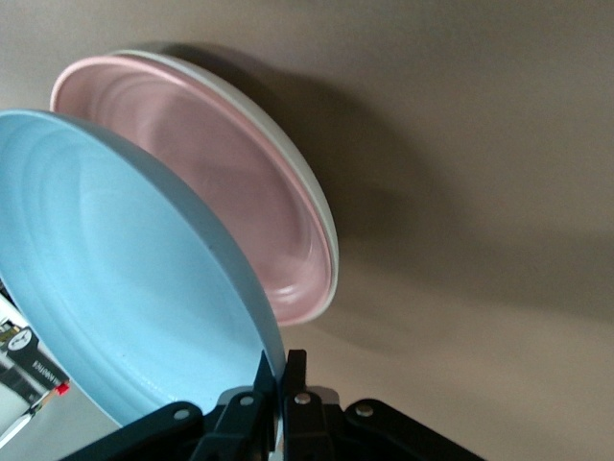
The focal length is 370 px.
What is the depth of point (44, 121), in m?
0.142
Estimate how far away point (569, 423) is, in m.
0.220
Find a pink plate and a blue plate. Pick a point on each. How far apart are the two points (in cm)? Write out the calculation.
Pink plate: at (222, 182), depth ≈ 22.5 cm
Blue plate: at (126, 279), depth ≈ 20.0 cm
Gap across the image ≈ 7.2 cm
Depth gap = 22.5 − 20.0 = 2.5 cm
Distance = √(gap across the image² + depth gap²) = √(7.2² + 2.5²) = 7.6 cm
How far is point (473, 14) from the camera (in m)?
0.122
